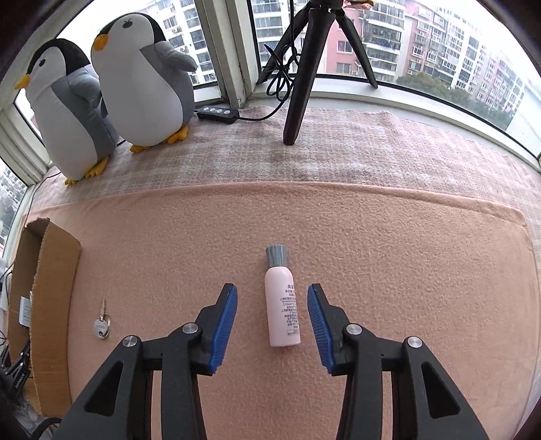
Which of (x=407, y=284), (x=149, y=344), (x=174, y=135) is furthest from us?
(x=174, y=135)

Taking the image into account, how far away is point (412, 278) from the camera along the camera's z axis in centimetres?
14.3

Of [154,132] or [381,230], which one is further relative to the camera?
[154,132]

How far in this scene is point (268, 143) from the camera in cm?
22.5

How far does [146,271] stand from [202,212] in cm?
7.9

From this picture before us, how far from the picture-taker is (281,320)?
0.126 metres

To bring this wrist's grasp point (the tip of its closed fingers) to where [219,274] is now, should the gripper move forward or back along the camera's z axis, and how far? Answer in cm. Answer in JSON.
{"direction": "forward", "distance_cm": 3.3}

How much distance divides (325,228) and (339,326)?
0.104 m

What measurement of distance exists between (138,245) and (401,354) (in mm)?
227

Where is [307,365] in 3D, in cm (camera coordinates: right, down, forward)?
(2.6, 9.3, 12.6)

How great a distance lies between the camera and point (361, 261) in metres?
0.155

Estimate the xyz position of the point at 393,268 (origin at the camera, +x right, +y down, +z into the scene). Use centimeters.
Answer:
(10.0, 2.7, 14.9)

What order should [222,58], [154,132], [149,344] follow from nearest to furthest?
[149,344] → [222,58] → [154,132]

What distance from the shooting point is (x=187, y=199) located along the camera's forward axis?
0.650 ft

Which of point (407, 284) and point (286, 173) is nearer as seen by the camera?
point (407, 284)

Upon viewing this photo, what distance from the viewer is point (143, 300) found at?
0.517 feet

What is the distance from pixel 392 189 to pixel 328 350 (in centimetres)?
17.3

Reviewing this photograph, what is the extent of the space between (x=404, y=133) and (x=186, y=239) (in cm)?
30.0

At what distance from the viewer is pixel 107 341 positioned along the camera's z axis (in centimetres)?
14.1

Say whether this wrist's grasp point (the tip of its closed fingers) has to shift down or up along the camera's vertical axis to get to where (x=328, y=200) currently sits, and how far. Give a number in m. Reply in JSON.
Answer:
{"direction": "up", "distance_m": 0.068}

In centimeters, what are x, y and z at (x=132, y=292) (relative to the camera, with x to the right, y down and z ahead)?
(-13.3, 5.5, 16.2)

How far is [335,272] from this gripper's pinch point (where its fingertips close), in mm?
55

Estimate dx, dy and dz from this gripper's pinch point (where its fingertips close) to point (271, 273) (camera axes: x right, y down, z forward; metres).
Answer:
(-0.001, -0.009, 0.013)

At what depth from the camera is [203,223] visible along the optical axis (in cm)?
18.5

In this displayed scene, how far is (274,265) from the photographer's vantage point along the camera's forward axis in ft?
0.481

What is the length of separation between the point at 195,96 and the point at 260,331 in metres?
0.349

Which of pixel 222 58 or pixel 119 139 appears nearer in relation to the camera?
pixel 222 58
